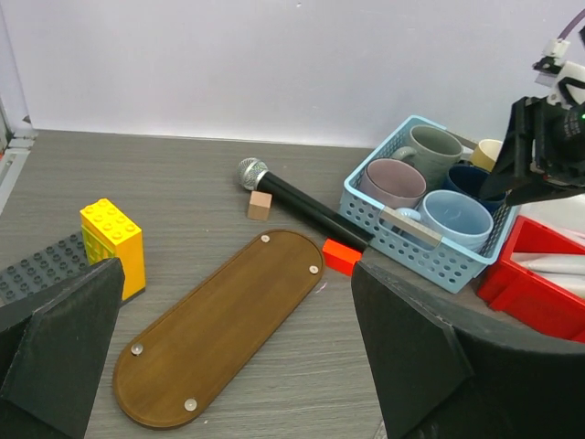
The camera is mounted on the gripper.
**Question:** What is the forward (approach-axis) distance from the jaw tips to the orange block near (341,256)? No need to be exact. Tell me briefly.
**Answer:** Looks like 0.22 metres.

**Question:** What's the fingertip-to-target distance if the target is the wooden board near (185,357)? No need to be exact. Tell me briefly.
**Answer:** 0.28 metres.

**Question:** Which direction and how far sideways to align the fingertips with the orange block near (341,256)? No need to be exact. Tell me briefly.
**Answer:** Something like 0.13 metres right.

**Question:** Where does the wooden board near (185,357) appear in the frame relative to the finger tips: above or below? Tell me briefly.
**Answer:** The wooden board near (185,357) appears below the finger tips in the frame.

